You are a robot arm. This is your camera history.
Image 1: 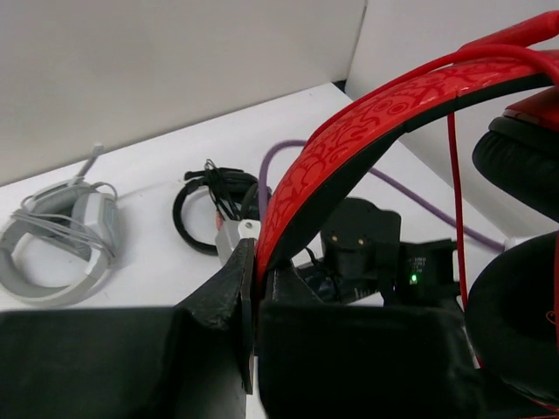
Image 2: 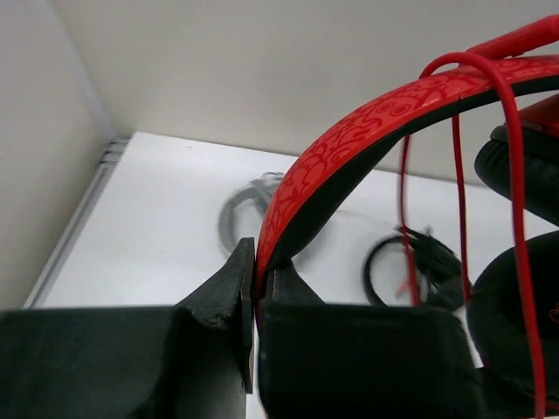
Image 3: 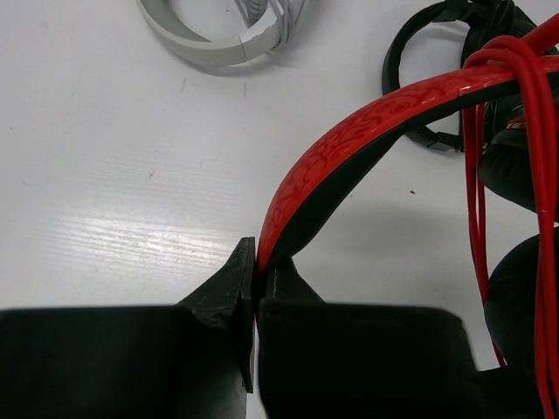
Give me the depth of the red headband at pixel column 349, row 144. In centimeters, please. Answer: 10.3 centimeters
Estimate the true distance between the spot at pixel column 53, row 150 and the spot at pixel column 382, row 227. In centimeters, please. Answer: 34.2 centimeters
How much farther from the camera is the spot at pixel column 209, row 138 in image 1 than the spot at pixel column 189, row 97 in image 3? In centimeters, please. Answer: 43.0 centimeters
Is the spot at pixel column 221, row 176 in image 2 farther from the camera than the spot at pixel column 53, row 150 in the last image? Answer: Yep
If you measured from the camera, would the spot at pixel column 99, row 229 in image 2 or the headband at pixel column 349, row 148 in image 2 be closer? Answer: The headband at pixel column 349, row 148 in image 2
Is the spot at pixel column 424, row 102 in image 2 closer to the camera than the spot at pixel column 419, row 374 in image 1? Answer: Nope
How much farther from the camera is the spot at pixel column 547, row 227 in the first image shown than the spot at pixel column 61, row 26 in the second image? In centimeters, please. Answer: 10.6 centimeters
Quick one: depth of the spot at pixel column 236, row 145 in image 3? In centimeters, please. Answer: 35.7 centimeters
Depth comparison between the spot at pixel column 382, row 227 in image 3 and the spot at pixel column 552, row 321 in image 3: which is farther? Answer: The spot at pixel column 382, row 227 in image 3
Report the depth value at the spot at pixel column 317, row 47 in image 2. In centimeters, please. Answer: 55.5 centimeters
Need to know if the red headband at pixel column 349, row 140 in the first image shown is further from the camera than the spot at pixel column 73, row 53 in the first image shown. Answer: Nope
